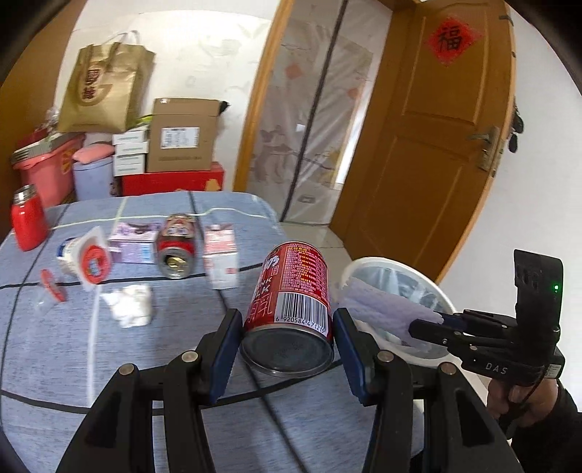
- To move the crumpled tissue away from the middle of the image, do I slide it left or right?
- Left.
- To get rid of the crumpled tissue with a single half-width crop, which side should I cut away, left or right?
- Left.
